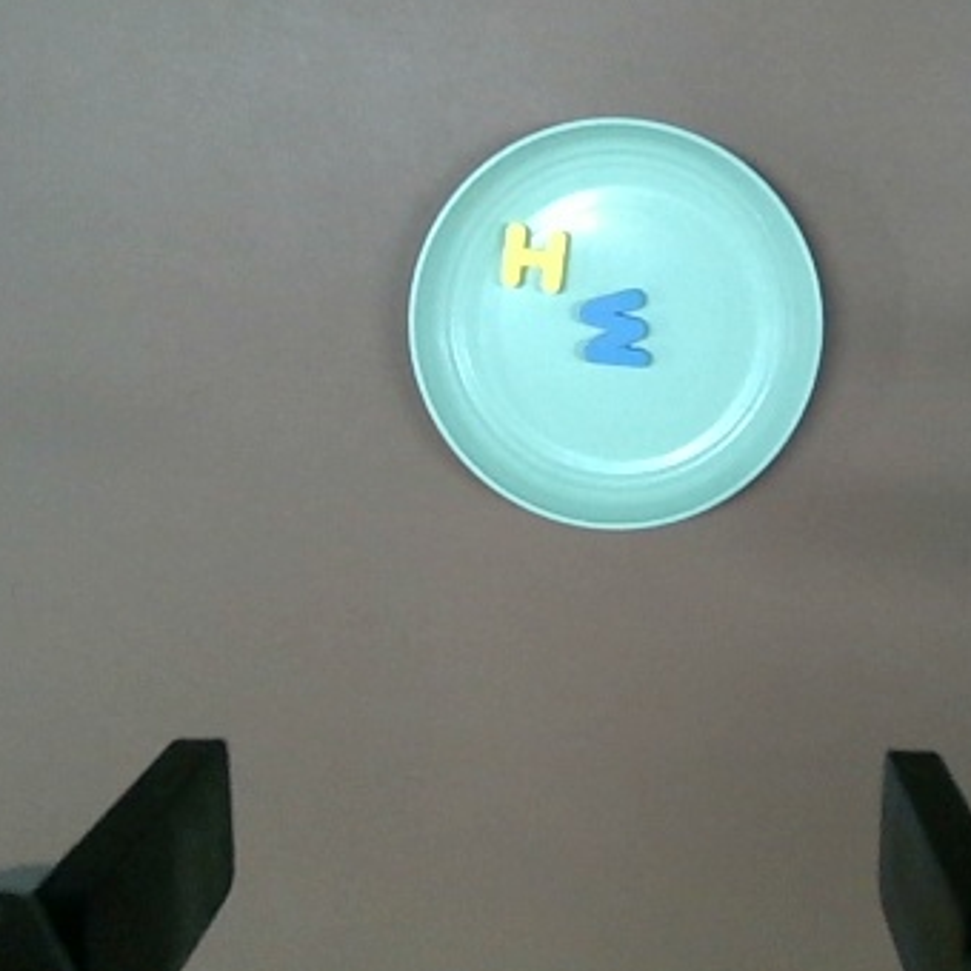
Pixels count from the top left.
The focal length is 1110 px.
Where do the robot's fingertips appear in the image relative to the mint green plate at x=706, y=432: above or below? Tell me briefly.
In the image, the robot's fingertips are below the mint green plate at x=706, y=432.

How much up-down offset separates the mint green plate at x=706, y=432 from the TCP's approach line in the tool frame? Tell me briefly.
0.4 cm up.

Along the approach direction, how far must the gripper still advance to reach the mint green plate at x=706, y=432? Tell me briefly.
39.6 cm in the pointing direction.

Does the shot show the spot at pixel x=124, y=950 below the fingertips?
Yes.

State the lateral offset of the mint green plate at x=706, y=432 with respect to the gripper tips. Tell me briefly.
4.9 cm right, approximately.

